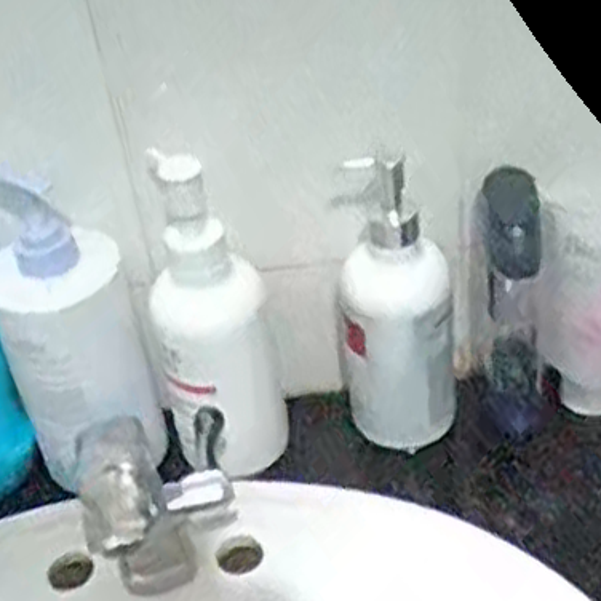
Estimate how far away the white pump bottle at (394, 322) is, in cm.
63.7
